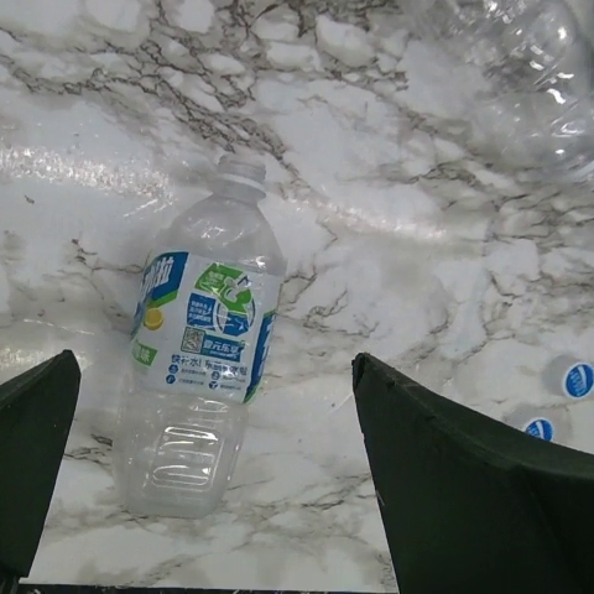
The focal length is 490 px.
The bottle located at <214, 272>: nearer than 0.05 meters to the end effector's fingertips?
A: Yes
B: No

B

